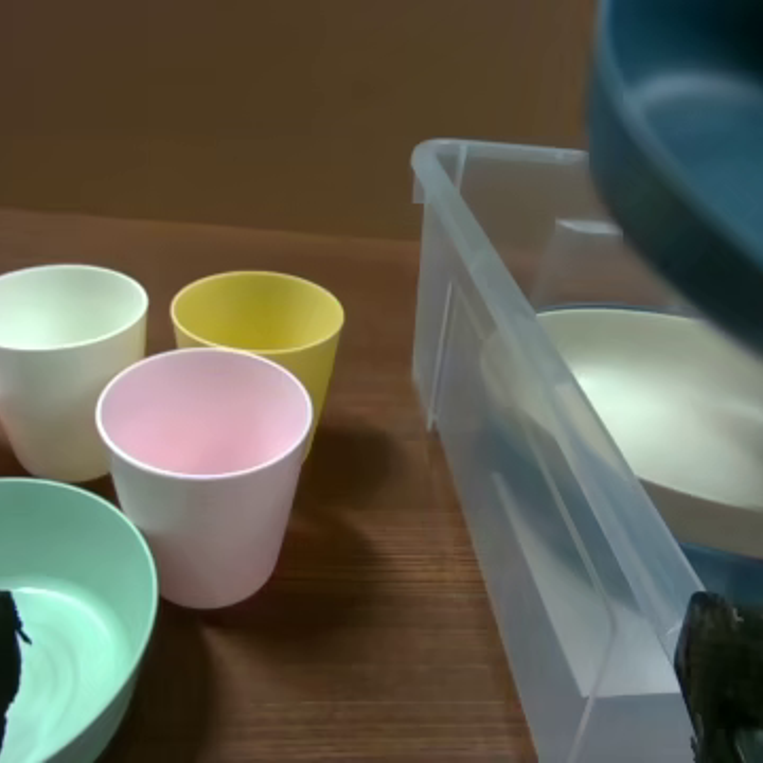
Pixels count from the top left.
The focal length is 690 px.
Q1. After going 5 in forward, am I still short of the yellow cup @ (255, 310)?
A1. yes

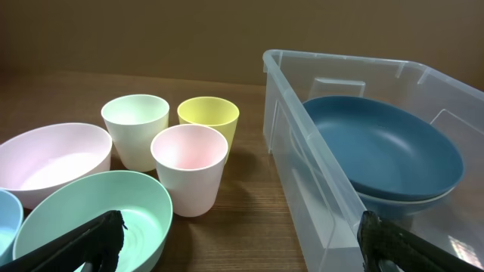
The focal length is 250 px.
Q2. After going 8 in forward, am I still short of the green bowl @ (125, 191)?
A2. no

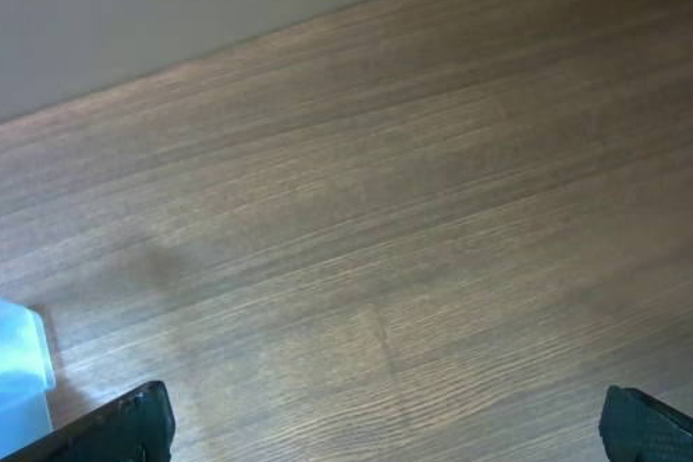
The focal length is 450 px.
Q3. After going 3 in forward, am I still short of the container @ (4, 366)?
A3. yes

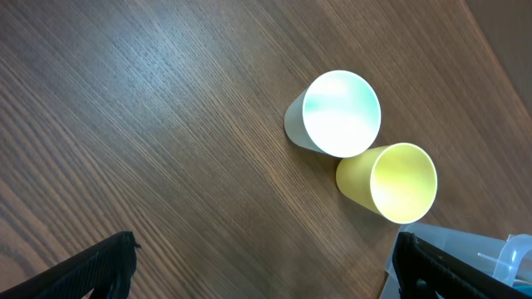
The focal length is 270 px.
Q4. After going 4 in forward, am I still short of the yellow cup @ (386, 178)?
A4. yes

